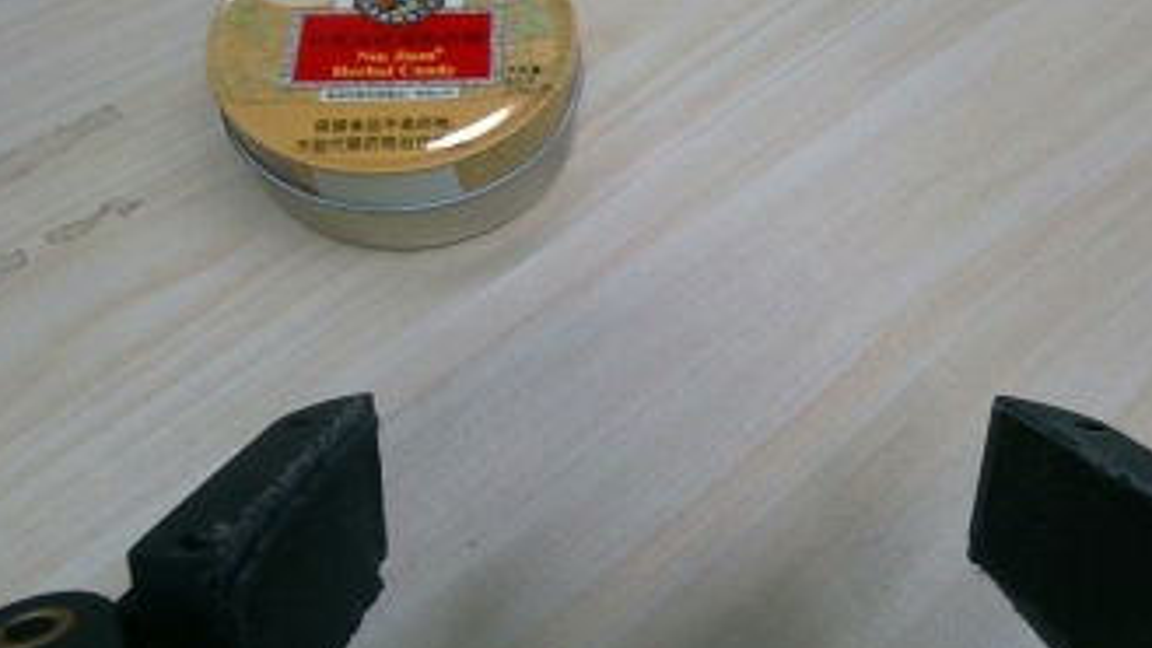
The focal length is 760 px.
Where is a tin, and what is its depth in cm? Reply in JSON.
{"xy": [397, 103], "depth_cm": 13.7}
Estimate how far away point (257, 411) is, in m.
0.137
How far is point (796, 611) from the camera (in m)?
0.125
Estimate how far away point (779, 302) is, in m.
0.149
